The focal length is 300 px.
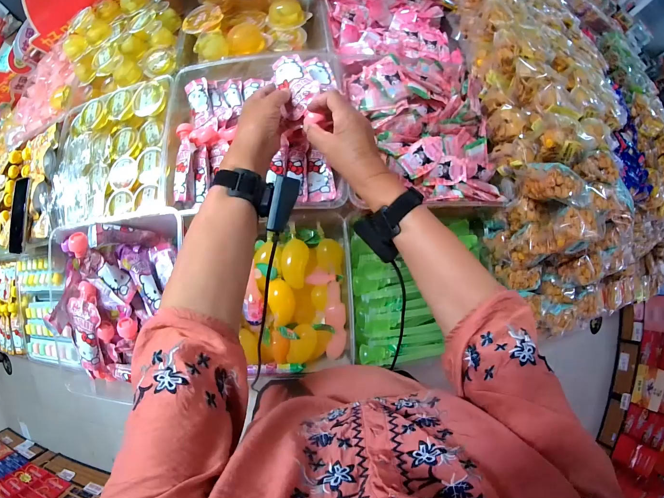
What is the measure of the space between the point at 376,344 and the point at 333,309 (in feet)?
0.345

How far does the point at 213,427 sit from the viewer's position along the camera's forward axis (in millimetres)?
189

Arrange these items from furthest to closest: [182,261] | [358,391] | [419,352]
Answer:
[419,352] → [358,391] → [182,261]

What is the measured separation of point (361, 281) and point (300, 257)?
12.1cm

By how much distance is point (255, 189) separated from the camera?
0.328 m

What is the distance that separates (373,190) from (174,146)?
1.309ft

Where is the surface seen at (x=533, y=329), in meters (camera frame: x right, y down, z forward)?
(0.228, 0.086, 0.266)

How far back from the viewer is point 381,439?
0.216 m

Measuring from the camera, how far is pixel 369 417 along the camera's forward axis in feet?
0.822

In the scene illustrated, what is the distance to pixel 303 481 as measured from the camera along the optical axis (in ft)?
0.576

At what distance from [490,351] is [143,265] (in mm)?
471

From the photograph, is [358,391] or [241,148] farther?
[358,391]

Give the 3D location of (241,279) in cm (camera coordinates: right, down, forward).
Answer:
(-10.0, 3.3, 31.3)

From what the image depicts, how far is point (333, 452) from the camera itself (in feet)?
0.694

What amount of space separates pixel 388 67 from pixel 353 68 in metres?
0.088

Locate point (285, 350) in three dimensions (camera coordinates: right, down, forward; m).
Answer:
(-0.085, 0.189, 0.524)

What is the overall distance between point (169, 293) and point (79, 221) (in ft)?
1.176

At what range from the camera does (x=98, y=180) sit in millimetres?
424

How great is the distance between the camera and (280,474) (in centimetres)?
16.9

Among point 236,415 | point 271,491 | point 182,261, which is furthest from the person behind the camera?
point 182,261

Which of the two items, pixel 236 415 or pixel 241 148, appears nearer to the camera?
pixel 236 415

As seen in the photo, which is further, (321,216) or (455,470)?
(321,216)

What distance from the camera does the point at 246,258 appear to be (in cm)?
32.2
